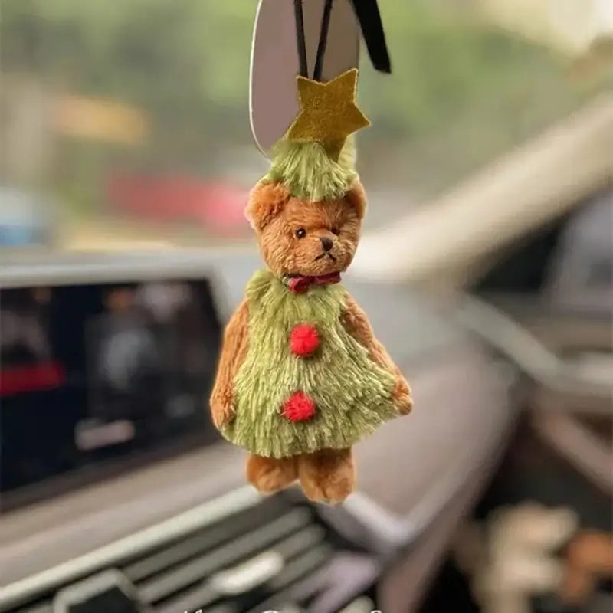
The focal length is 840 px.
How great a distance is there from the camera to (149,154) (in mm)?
970

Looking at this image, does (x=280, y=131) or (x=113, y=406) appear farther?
(x=113, y=406)

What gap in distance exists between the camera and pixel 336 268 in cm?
32

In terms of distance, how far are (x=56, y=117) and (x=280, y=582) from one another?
53 cm

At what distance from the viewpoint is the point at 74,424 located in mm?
707

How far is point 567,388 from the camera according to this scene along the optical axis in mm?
1265

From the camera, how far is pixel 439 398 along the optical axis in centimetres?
100

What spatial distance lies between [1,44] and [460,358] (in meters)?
0.73

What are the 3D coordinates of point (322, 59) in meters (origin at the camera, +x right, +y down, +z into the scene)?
(0.01, -0.10, 0.33)

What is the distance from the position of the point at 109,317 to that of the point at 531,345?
0.77 metres

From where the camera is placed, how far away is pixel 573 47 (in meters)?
0.82

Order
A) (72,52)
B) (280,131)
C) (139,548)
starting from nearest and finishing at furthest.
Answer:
(280,131), (139,548), (72,52)

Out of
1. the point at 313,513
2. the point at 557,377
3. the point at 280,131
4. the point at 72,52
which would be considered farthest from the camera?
the point at 557,377

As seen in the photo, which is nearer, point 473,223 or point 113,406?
point 113,406

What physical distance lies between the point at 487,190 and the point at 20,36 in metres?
0.73

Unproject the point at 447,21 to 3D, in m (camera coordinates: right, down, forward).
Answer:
(0.16, -0.33, 0.97)

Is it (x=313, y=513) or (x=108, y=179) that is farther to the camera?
(x=108, y=179)

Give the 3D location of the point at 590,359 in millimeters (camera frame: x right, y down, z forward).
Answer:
(436, 82, 1284)

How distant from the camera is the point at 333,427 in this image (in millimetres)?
323

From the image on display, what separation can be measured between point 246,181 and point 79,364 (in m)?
0.28

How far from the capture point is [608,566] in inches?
43.1

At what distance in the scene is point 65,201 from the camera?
89 cm

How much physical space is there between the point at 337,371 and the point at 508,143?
0.95 meters
